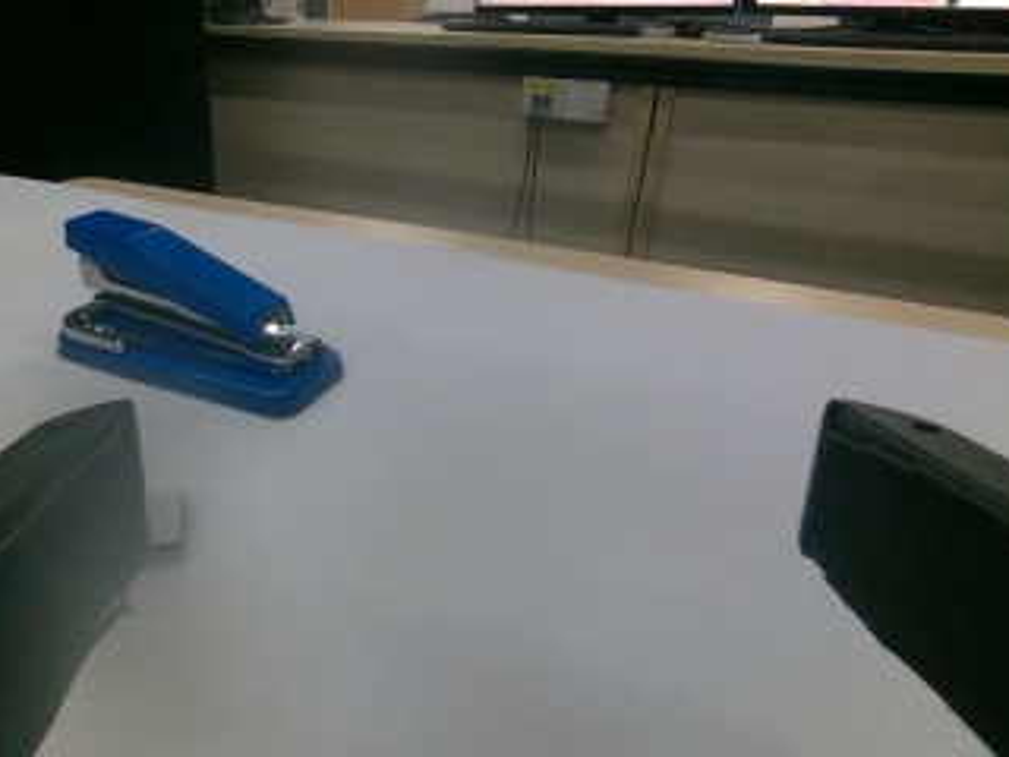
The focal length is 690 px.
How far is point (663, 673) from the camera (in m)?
0.175
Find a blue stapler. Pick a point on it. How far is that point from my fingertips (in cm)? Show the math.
Where the fingertips would meet: at (463, 417), depth ≈ 11.2 cm
Blue stapler: at (184, 326), depth ≈ 29.6 cm
Ahead = object depth − fingertip depth = 29.6 − 11.2 = 18.4 cm
Right of the fingertips ≈ -10.6 cm
Down from the fingertips ≈ -2.8 cm
Total distance = √(ahead² + right² + down²) = √(18.4² + (-10.6)² + (-2.8)²) = 21.4 cm
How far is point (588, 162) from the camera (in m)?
1.433
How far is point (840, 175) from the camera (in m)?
1.288
